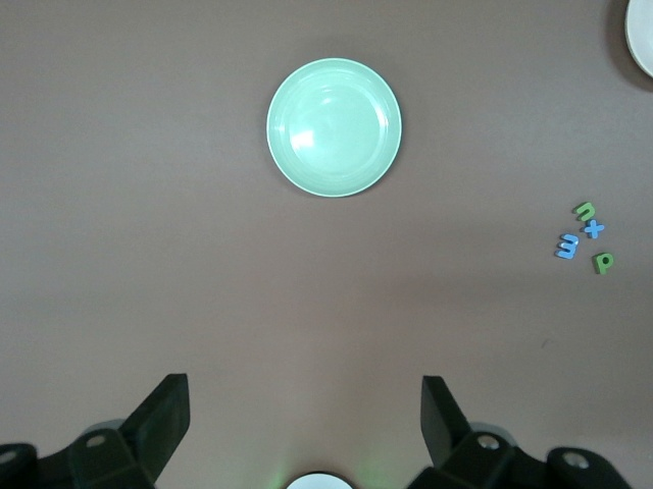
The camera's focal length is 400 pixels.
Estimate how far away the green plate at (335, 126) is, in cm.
57.8
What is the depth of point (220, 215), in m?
0.640
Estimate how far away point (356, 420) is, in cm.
69.2
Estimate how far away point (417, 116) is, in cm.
60.0
